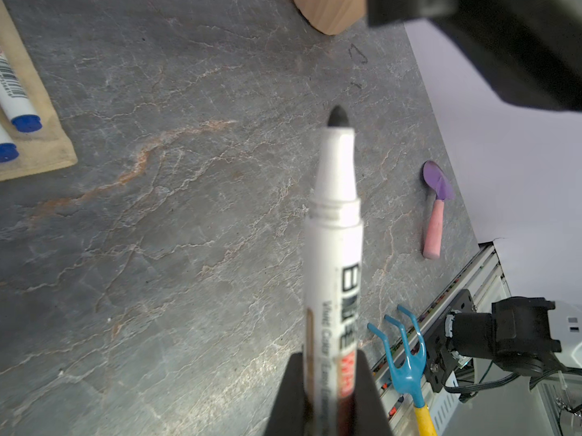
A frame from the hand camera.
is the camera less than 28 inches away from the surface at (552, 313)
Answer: Yes
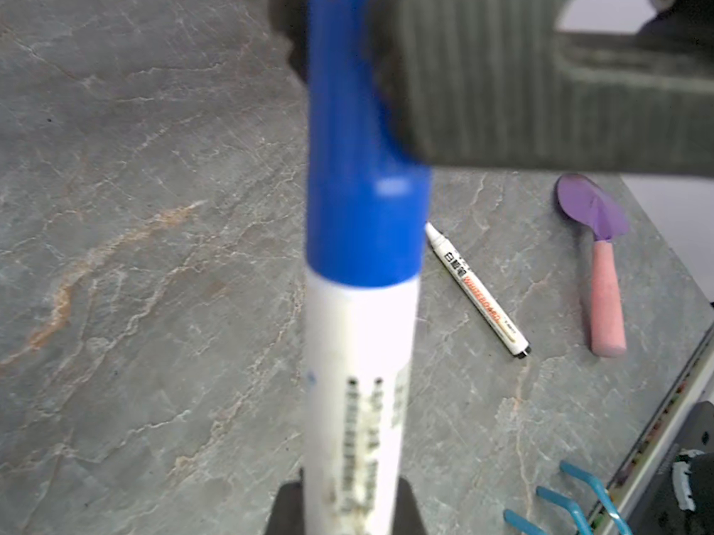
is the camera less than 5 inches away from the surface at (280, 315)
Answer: No
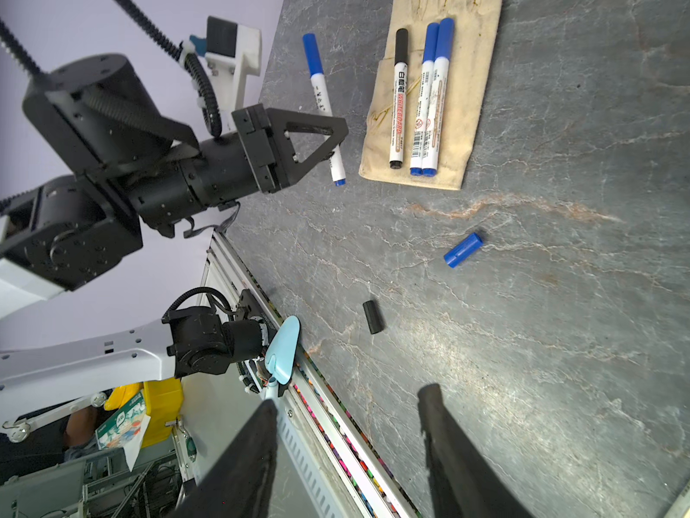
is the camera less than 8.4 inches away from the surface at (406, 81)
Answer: No
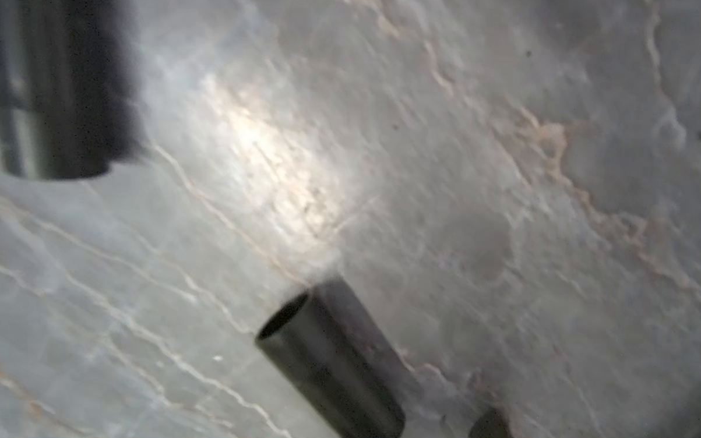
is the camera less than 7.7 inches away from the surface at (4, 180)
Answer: Yes
